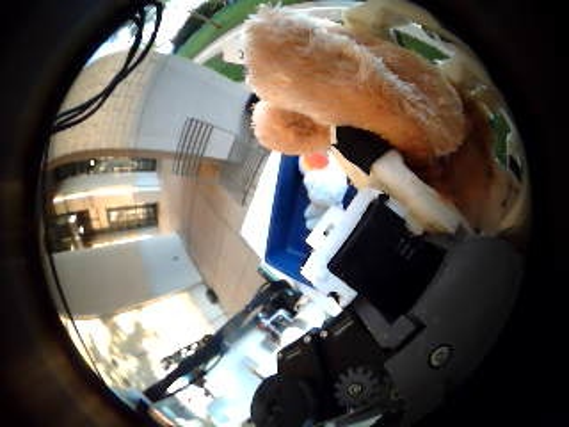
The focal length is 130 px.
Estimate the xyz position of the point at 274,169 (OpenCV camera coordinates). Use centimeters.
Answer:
(-2.5, -13.0, 42.6)

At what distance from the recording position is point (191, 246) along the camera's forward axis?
293.0 centimetres

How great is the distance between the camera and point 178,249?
10.293 ft

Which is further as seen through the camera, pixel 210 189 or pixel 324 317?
pixel 210 189

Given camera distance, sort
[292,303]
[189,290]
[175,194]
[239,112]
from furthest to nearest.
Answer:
[175,194] → [189,290] → [239,112] → [292,303]

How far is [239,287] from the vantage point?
1.95 meters

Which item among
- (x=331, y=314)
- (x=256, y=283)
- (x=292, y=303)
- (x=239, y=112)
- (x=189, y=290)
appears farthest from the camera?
(x=189, y=290)

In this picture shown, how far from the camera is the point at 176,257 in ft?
9.60

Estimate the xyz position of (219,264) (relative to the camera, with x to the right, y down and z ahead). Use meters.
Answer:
(-1.130, 0.972, 2.186)

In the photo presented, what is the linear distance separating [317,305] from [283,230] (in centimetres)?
30.0

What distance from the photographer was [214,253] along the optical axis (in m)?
2.25

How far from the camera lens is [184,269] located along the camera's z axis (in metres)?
2.74

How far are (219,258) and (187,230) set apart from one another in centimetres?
157.1

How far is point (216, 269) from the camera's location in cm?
229.4

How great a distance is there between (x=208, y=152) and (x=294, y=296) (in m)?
1.41

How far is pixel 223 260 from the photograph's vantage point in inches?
82.76

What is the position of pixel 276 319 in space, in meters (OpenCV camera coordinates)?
(-0.031, 0.558, 0.568)

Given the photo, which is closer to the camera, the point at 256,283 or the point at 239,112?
the point at 239,112

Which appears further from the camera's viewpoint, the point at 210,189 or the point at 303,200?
the point at 210,189

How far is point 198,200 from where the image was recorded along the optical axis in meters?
2.45

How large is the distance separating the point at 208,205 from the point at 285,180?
2.28m

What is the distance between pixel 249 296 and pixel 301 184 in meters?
2.10

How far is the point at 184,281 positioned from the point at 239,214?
8.184 ft
